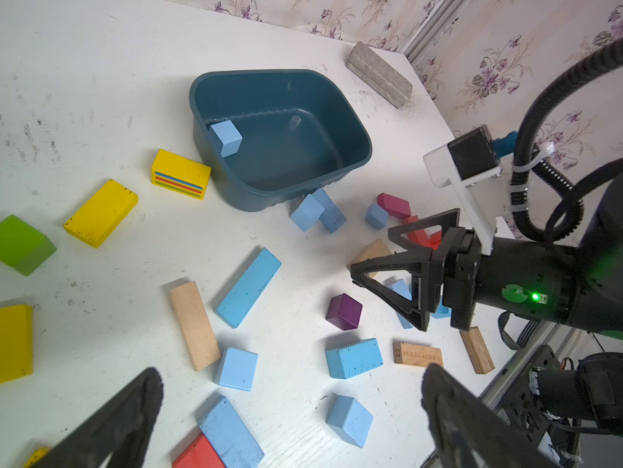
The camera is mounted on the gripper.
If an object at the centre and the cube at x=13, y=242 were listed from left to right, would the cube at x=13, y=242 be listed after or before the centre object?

before

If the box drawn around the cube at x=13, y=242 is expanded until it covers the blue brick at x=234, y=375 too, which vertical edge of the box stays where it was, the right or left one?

left

